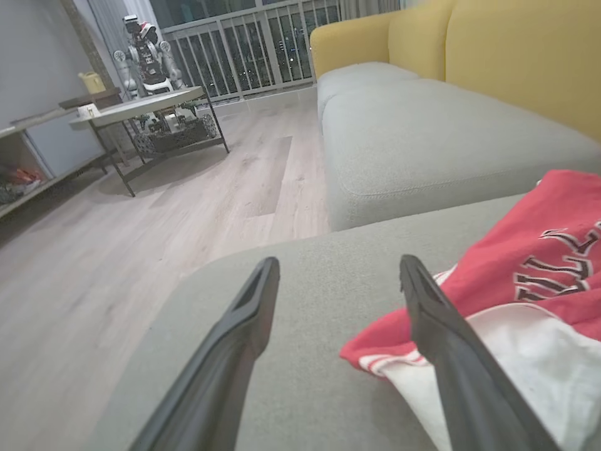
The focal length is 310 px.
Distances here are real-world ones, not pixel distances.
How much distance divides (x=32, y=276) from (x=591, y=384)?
5.791ft

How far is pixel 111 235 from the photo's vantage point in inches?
60.26

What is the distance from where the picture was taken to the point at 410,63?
1872 millimetres

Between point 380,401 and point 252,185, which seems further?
point 252,185

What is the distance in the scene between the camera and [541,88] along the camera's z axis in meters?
0.745

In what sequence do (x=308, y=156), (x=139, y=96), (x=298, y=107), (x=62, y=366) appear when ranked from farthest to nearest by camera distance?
(x=298, y=107) → (x=139, y=96) → (x=308, y=156) → (x=62, y=366)

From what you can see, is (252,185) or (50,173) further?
(50,173)

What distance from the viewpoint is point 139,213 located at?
1692 millimetres

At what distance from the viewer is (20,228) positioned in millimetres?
1935

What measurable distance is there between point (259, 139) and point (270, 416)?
244.2 centimetres

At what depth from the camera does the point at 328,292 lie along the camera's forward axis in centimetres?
31.3

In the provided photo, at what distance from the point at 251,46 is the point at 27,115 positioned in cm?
221.8

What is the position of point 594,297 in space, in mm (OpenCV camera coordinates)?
(206, 51, 185)

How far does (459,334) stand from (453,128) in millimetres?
729

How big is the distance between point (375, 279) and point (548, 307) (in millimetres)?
150

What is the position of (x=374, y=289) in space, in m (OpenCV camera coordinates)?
(0.073, 0.063, 0.294)

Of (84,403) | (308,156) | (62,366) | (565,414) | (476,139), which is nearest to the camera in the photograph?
(565,414)

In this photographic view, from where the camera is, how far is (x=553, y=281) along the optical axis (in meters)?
0.213

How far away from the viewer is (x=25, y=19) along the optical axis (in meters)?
2.457

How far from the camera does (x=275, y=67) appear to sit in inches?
144.44

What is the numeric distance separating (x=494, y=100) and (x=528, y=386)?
0.979 metres

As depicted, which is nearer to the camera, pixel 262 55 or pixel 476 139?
pixel 476 139

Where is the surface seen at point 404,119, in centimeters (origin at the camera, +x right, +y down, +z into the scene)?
(27.7, -28.3, 80.2)
